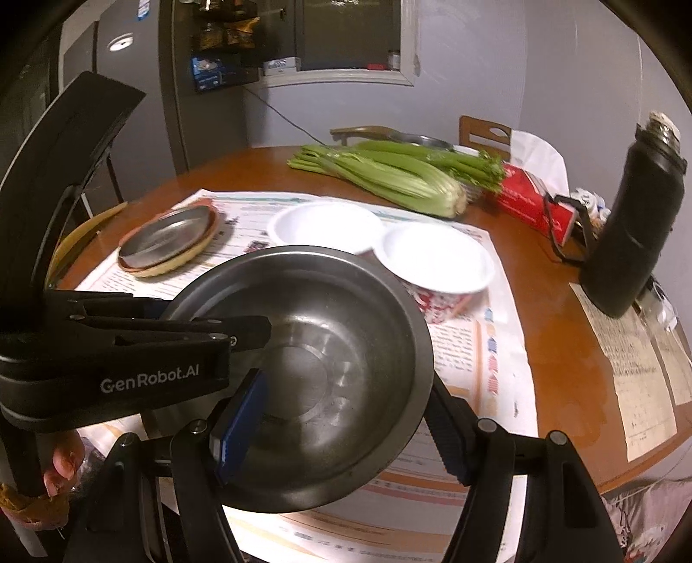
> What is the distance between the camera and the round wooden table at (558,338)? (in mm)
The depth is 211 mm.
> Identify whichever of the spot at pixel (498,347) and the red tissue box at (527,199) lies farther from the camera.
That would be the red tissue box at (527,199).
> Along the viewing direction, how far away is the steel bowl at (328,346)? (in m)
About 0.154 m.
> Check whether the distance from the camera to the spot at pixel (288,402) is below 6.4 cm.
no
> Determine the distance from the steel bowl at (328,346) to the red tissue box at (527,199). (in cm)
Straight line: 43.5 cm.
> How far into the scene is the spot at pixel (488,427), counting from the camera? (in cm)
I'd estimate 6.9 cm.
